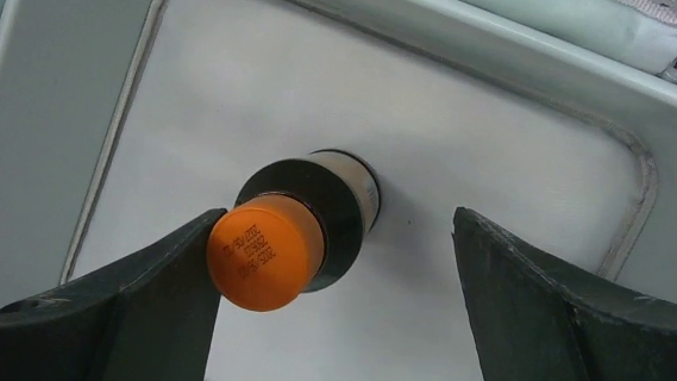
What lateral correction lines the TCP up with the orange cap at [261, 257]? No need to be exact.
It comes to 2 cm to the left.
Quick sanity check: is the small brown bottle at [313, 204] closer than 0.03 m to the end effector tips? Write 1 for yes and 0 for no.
1
